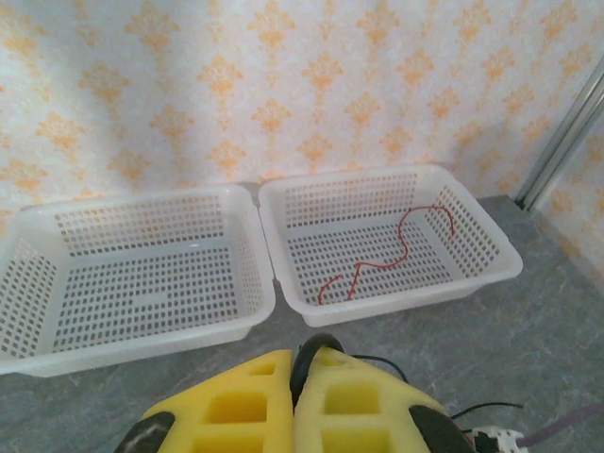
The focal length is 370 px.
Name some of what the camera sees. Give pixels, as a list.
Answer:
- black cable (315,343)

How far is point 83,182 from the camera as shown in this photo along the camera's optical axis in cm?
54.9

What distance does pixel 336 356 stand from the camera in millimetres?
83

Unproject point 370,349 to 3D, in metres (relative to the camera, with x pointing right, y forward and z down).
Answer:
(0.105, 0.532, 0.176)

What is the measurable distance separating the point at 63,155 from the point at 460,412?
0.635 metres

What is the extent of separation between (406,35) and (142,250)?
1.720 feet

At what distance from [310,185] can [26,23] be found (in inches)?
16.62

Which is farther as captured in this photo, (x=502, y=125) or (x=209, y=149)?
(x=502, y=125)

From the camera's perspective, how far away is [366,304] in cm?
46.2

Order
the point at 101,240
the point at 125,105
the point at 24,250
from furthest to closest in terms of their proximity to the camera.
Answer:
the point at 101,240 → the point at 24,250 → the point at 125,105

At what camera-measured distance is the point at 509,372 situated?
0.518 metres

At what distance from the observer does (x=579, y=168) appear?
69.9 centimetres

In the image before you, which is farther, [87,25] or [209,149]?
[209,149]

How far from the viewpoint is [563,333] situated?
0.566 m

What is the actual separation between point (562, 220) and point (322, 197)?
19.99 inches

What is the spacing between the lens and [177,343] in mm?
464

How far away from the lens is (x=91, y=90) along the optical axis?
46.2 centimetres

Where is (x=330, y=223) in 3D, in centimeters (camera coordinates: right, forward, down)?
(6.2, 69.1, -0.8)
